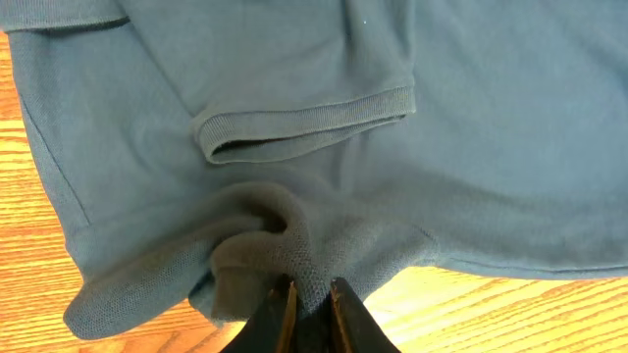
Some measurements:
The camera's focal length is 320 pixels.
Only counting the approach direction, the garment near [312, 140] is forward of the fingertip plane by 14.5 cm.
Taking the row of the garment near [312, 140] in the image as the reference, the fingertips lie below it.
